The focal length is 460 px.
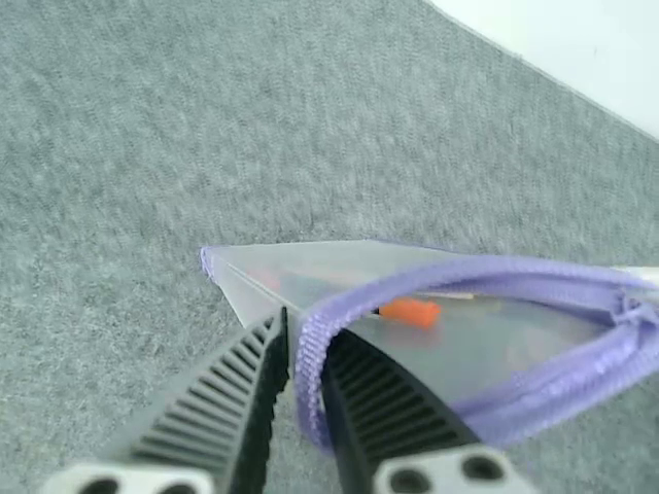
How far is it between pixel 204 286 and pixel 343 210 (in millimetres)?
111

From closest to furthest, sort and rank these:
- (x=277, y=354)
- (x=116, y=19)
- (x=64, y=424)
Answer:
1. (x=277, y=354)
2. (x=64, y=424)
3. (x=116, y=19)

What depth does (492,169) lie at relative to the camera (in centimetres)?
38.3

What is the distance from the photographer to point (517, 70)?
435mm

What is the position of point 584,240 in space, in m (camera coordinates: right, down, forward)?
(0.208, -0.006, 0.378)

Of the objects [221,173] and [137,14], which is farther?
[137,14]

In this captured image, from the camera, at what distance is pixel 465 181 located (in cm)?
37.1

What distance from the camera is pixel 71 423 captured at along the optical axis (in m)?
0.246

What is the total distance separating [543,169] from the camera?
1.302ft

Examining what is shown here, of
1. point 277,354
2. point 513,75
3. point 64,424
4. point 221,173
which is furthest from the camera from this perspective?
point 513,75

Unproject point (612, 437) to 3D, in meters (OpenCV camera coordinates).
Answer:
(0.194, 0.130, 0.317)

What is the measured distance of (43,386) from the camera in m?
0.249

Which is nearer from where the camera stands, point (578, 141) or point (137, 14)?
point (137, 14)

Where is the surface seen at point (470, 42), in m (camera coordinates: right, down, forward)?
(0.132, -0.191, 0.434)

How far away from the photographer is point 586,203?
0.394 meters

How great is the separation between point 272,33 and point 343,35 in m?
0.062

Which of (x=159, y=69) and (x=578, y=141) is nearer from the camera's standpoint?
(x=159, y=69)

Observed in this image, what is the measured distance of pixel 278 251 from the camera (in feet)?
1.016

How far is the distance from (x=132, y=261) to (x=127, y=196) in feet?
0.149

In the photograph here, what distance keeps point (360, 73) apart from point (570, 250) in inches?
8.75

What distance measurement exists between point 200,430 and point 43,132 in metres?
0.289

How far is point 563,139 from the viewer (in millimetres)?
416
